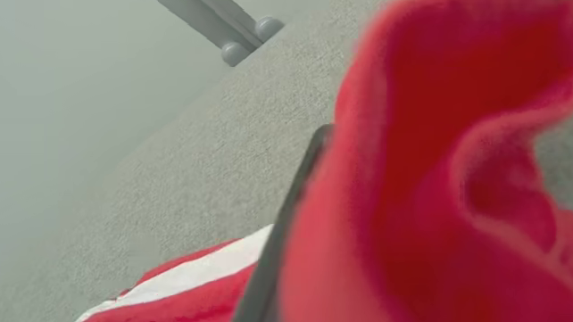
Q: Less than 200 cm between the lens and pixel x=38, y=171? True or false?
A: true
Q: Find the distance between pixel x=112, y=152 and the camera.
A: approx. 81.9 cm
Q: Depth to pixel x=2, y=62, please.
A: approx. 65.7 cm
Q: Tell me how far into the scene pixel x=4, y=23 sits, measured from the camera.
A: approx. 61.3 cm
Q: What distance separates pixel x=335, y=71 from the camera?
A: approx. 25.6 cm
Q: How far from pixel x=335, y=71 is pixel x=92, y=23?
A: approx. 50.2 cm
